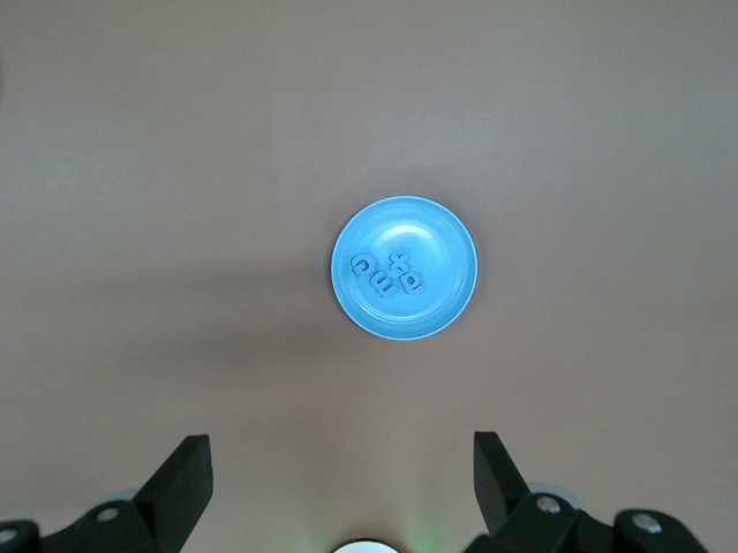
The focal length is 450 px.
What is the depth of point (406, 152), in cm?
59.8
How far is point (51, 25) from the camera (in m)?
0.571
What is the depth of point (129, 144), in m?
0.597
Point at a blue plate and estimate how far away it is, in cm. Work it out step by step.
Pixel: (404, 265)
Endpoints: (331, 267), (476, 267)
Span in the image = 476 - 331 = 145 px
True span ≈ 19.7 cm
Distance from the camera = focal length * true span / span in the image = 450 * 19.7 / 145 = 61.1 cm
